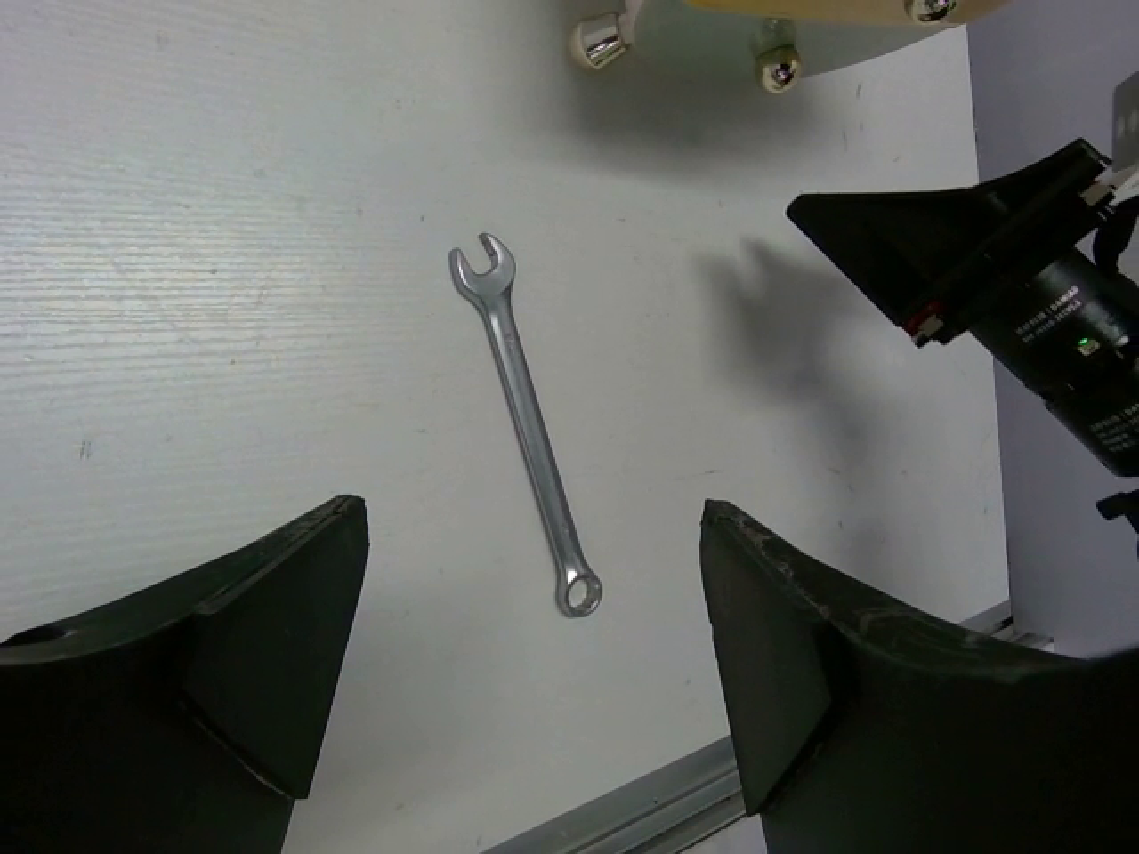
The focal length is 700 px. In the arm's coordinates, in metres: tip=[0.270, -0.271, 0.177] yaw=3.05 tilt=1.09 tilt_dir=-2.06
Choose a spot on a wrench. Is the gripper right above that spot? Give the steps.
Wrench: pixel (488, 289)
Spot straight below the gripper: (310, 500)
Offset right in the image ≈ 0.076 m
Offset up in the image ≈ 0.096 m
Image right, in the arm's axes = (cos(yaw), sin(yaw)) = (cos(3.05), sin(3.05)) = (-0.996, 0.091)
Image up, in the arm's axes = (-sin(yaw), cos(yaw)) = (-0.091, -0.996)
Move = offset right × image right + offset up × image up = 0.076 × (-0.996, 0.091) + 0.096 × (-0.091, -0.996) = (-0.084, -0.089) m
New position = tip + move = (0.270, -0.271) + (-0.084, -0.089) = (0.186, -0.360) m
Distance to move = √((-0.084)² + (-0.089)²) = 0.122 m
Lined up (within 0.02 m)? 0.122 ≥ 0.02, so no
